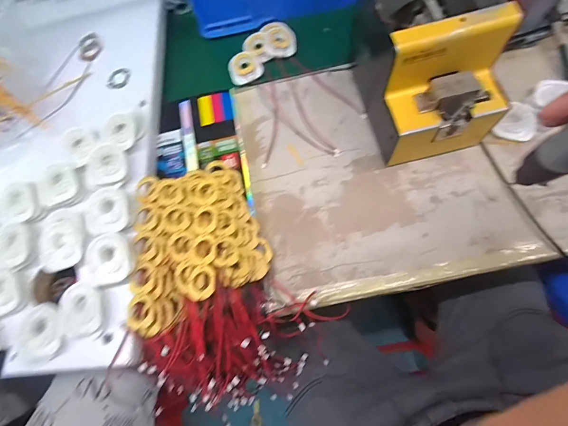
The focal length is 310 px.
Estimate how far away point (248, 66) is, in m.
0.497
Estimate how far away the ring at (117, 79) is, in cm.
49.0
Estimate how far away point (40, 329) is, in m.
0.348
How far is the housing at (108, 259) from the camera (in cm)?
36.5
